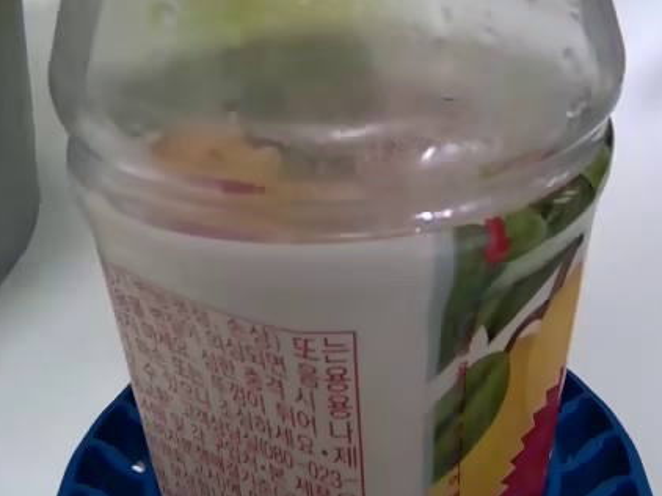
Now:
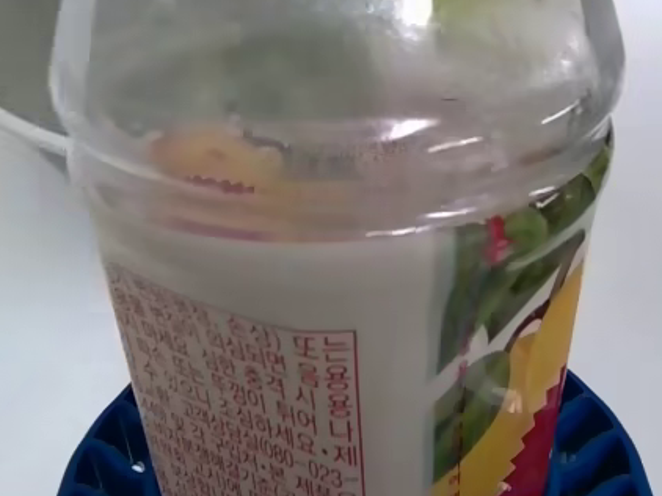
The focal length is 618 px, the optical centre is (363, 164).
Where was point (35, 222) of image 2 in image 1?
out of view
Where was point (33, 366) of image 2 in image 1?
out of view
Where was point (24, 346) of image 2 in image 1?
out of view
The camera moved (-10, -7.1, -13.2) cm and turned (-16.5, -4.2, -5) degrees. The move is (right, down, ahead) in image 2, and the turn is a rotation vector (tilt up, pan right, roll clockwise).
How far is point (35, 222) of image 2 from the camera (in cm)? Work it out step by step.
Match in image 1: out of view, so can't triangulate
Depth ≈ 39.4 cm
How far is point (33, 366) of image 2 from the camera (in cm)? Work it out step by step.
Match in image 1: out of view, so can't triangulate
Depth ≈ 36.9 cm
